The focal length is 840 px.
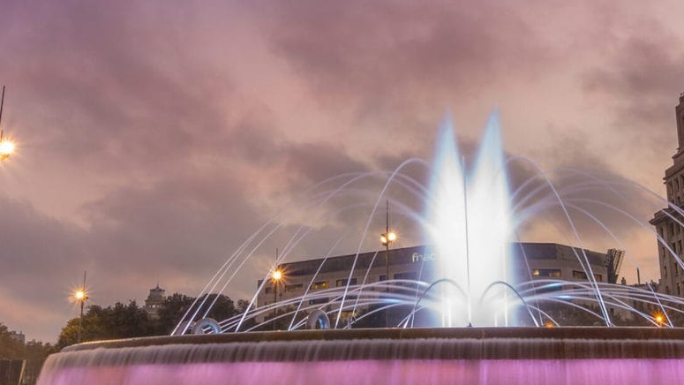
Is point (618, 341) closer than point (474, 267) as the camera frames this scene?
Yes

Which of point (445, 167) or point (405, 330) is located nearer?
point (405, 330)

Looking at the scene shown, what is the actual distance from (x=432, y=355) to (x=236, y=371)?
365cm

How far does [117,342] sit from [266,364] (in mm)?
4738

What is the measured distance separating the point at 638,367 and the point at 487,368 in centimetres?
248

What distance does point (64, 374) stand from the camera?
1922 centimetres

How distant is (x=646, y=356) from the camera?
13.3 meters

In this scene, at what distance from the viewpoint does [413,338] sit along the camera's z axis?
1395 cm

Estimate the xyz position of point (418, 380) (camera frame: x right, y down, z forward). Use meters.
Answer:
(1.30, 3.04, 13.75)

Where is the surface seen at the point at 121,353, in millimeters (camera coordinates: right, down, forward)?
(-4155, 3132, 17559)

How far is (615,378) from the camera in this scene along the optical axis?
13275mm

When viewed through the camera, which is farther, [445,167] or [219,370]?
[445,167]

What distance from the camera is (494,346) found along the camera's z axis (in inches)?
534

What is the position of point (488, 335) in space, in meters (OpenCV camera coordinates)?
(2.44, 2.37, 13.71)

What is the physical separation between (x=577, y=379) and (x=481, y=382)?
5.09 feet

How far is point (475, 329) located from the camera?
14126 millimetres

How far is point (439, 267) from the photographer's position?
34.5 metres

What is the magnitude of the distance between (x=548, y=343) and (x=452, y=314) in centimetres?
1872

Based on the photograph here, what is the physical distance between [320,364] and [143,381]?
406 centimetres

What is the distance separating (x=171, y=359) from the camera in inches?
643

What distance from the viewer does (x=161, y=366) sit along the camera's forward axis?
16509mm
